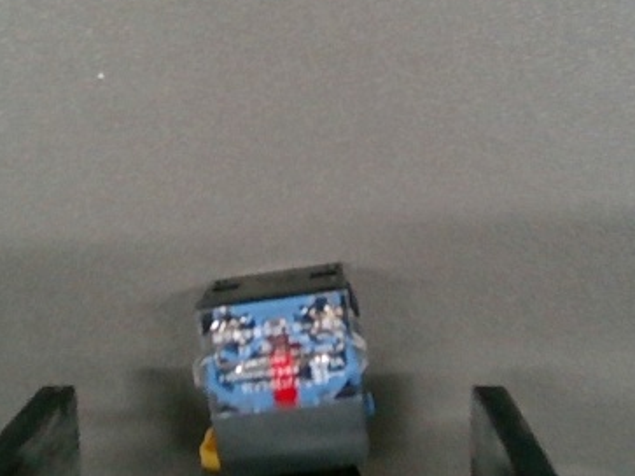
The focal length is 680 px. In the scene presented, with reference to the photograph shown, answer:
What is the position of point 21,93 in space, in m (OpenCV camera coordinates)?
(-0.074, -0.036, 0.165)

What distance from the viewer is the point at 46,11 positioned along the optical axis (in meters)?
0.161

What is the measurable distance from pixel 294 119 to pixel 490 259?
0.201 ft

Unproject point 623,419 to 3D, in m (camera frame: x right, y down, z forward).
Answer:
(0.080, 0.047, 0.183)

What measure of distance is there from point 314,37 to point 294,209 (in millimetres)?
43

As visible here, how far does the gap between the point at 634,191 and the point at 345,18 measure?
0.085m

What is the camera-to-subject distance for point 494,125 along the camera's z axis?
0.553 ft

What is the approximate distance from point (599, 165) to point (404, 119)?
0.051 meters

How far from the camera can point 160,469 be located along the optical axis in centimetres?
18.3

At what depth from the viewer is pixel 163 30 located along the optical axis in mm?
163

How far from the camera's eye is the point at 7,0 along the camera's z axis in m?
0.161

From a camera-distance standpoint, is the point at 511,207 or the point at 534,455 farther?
the point at 511,207

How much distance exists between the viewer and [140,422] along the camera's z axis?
7.12 inches

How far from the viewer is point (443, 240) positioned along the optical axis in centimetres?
17.4

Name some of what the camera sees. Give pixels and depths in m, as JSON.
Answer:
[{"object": "yellow-orange cap", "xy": [210, 452], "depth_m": 0.164}]

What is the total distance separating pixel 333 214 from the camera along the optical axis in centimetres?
17.2

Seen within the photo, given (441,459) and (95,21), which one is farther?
(441,459)
